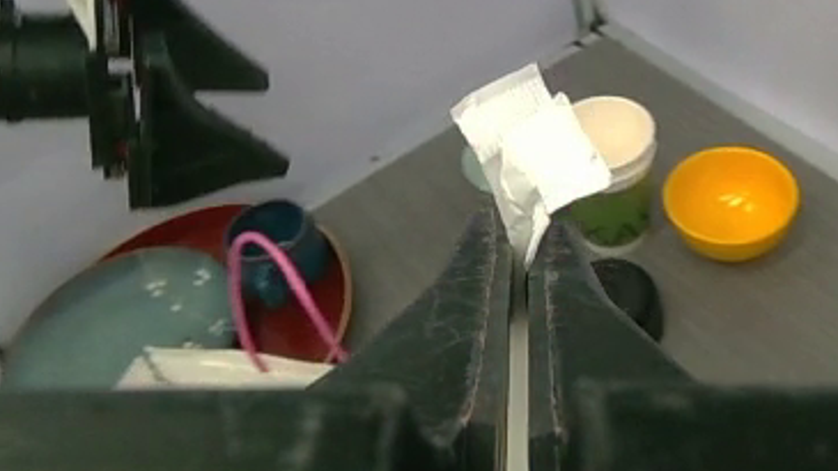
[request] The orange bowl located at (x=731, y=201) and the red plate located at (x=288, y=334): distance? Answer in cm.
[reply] 40.7 centimetres
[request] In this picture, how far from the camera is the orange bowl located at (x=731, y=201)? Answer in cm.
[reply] 79.3 centimetres
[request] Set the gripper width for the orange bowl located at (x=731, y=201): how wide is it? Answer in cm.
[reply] 11.1 centimetres
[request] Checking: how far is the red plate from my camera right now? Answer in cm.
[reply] 78.9 centimetres
